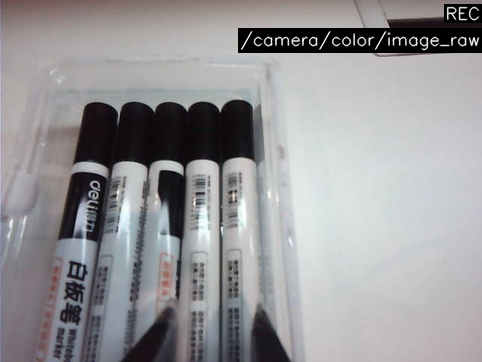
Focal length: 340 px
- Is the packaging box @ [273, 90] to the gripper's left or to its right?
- right
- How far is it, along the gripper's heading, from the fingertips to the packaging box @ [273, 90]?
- 121 millimetres
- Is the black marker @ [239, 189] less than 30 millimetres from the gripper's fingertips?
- nope
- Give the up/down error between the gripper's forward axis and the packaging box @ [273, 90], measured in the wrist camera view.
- 33 millimetres up
